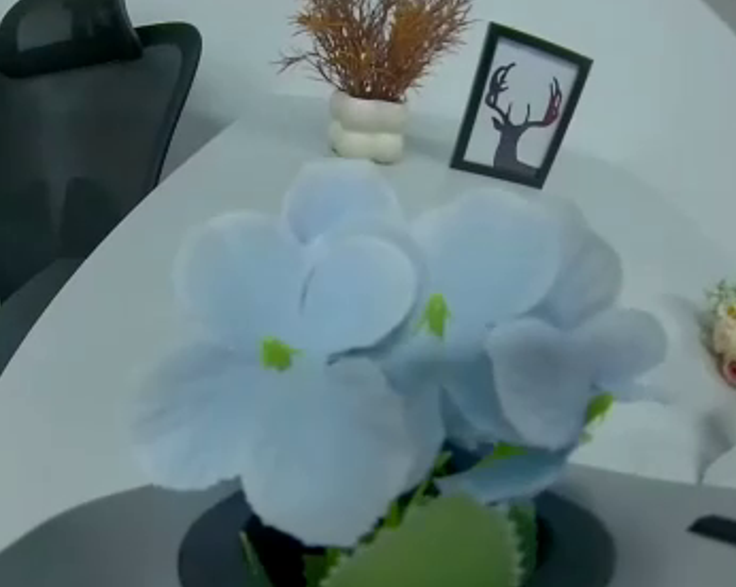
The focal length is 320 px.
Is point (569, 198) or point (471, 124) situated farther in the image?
point (569, 198)

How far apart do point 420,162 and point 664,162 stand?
93.5 cm

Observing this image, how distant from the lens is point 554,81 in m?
0.342

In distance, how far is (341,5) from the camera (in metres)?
0.270

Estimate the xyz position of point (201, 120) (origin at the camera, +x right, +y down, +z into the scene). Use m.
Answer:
(-0.392, -0.401, 0.648)

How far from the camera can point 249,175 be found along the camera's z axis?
32.9 cm

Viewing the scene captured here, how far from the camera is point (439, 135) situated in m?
0.562

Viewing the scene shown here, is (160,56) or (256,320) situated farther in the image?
(160,56)

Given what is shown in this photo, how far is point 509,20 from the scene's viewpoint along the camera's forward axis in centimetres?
52.2

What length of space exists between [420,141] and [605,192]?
379mm

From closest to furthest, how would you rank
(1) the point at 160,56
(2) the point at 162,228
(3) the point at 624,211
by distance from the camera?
(2) the point at 162,228 < (1) the point at 160,56 < (3) the point at 624,211

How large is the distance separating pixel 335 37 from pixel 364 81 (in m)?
0.061

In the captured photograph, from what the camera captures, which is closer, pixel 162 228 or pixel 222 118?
pixel 162 228

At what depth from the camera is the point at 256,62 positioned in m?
0.575

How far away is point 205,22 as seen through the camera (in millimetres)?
506

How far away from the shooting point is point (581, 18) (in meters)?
0.499

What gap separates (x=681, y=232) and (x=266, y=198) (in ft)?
2.428

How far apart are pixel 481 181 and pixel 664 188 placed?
923mm

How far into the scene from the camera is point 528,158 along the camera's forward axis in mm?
419

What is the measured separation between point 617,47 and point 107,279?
1047 millimetres

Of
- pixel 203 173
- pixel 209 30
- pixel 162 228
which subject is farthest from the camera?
pixel 209 30

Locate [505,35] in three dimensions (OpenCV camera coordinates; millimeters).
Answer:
(168, -325, 313)

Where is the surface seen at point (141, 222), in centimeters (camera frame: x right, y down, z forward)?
(-19.6, -6.0, 24.3)
